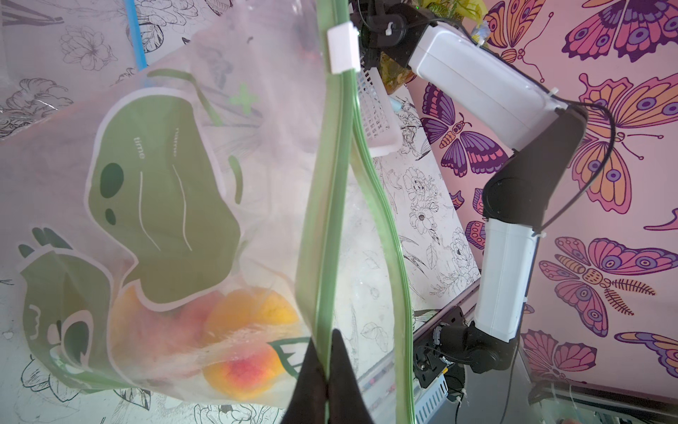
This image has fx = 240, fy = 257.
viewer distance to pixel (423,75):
0.320 m.
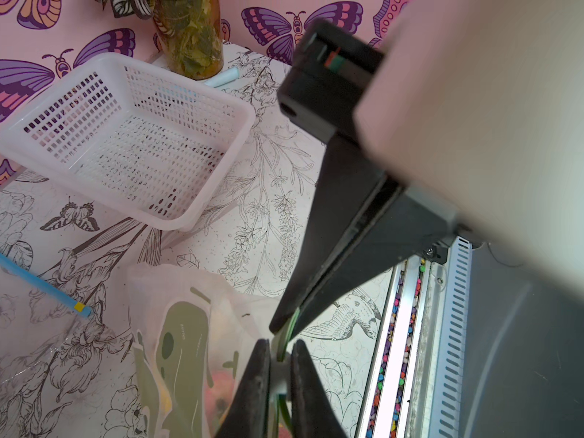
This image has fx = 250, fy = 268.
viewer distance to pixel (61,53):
0.468 m.
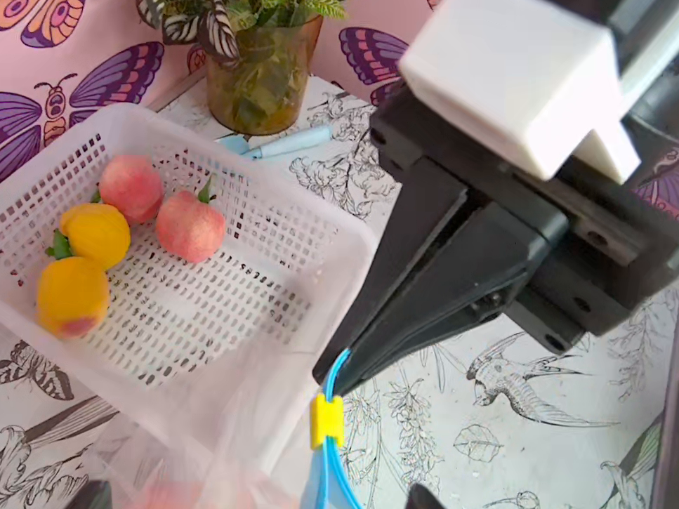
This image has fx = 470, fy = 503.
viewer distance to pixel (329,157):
0.682 m.
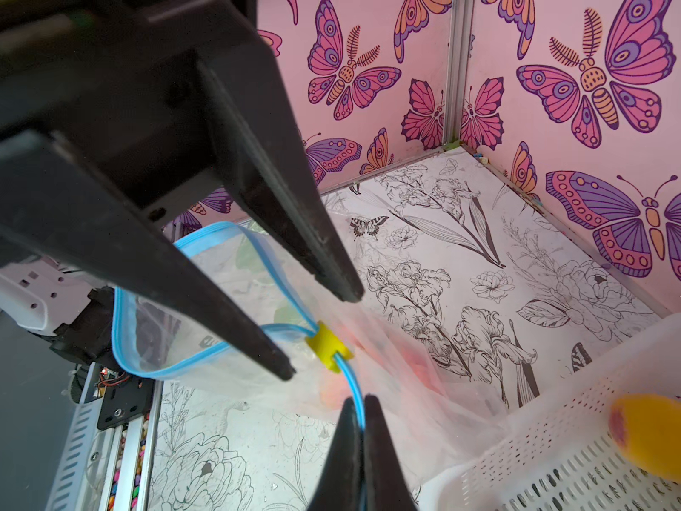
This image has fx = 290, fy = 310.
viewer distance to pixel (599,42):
0.364 m.
